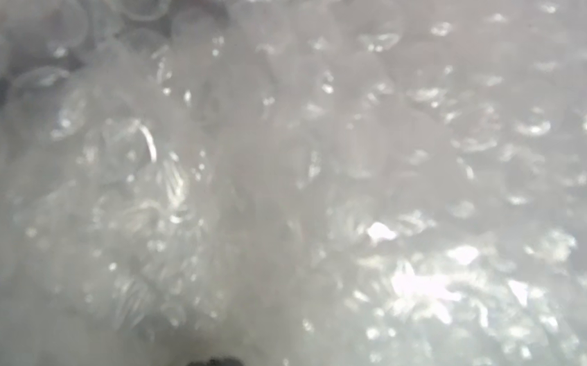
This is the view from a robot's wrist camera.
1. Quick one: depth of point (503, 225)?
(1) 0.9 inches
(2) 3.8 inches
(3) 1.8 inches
2
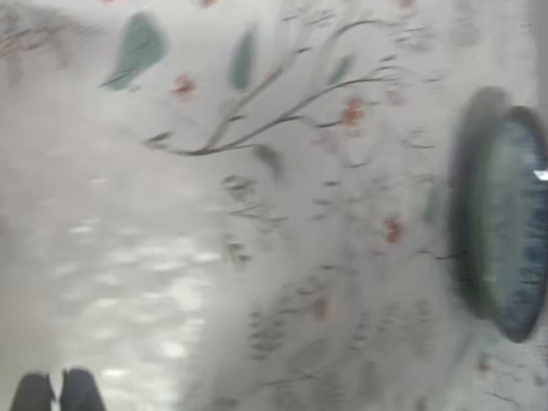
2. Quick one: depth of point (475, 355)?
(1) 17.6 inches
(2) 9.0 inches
1
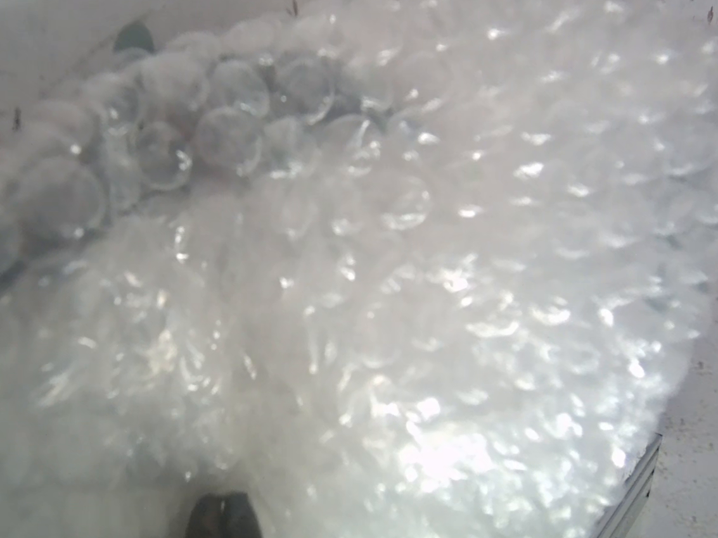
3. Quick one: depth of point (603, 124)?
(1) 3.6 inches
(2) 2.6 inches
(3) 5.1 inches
1
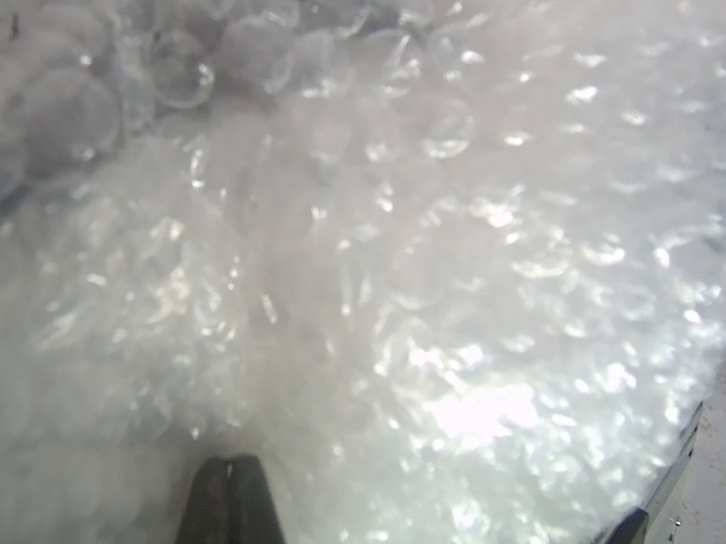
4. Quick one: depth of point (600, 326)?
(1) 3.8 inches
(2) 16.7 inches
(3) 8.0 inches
1
